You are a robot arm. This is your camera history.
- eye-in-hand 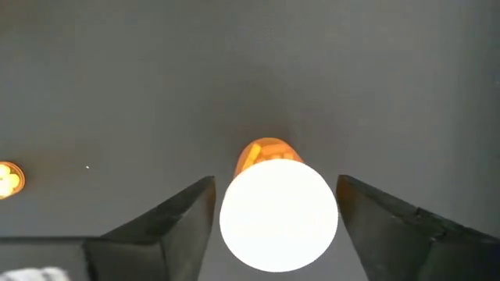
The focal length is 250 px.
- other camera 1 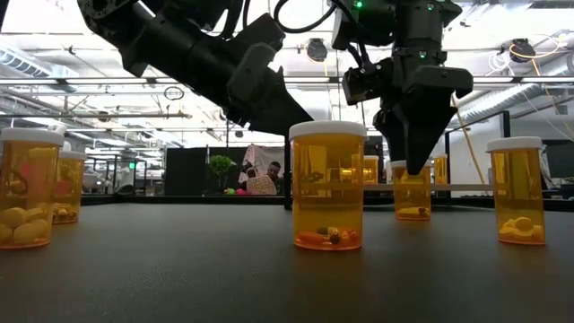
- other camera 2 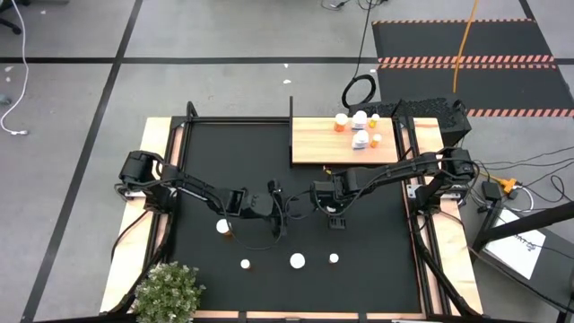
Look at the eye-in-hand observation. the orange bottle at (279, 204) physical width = 1.8 inches
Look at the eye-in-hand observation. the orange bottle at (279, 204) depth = 3.7 inches
